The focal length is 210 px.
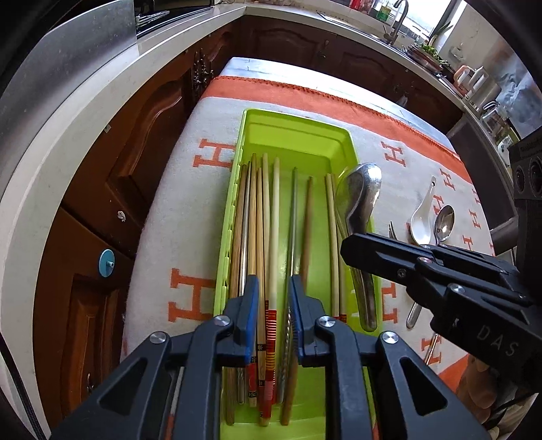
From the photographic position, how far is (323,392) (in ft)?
0.448

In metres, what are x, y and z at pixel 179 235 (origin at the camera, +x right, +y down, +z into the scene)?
(-0.079, 0.005, 0.170)

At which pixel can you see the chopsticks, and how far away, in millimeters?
(275, 236), 179 millimeters

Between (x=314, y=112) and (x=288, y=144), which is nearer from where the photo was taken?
(x=288, y=144)

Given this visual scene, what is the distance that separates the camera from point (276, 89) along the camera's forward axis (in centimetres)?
28.8

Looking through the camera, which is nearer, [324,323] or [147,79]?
[324,323]

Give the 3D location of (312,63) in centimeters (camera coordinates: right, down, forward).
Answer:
(16.6, -65.2, 61.0)

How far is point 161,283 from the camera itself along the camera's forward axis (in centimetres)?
15.1

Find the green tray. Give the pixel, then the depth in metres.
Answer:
(298, 135), 0.213 metres

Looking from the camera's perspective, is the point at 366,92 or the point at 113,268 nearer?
the point at 113,268

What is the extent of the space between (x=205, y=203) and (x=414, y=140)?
0.420 metres

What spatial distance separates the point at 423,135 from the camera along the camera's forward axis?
36.1 centimetres

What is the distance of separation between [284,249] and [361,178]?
9.1 centimetres

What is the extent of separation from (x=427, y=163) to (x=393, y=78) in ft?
2.023

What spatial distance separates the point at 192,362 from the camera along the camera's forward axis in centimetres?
5.6

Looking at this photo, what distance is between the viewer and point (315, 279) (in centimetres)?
17.7

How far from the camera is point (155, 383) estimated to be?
4.5 cm

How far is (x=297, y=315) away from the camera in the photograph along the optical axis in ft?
0.279

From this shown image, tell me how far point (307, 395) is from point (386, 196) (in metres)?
0.241
